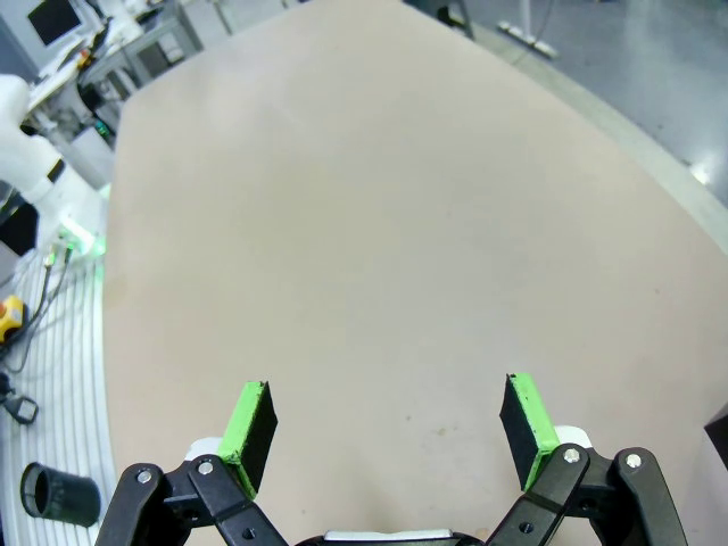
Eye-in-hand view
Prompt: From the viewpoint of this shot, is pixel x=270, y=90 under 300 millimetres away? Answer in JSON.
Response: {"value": false}

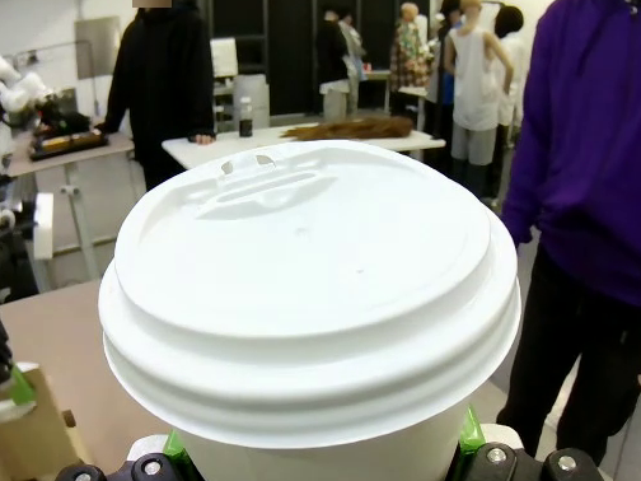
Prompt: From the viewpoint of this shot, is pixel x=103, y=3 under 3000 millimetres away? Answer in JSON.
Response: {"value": false}

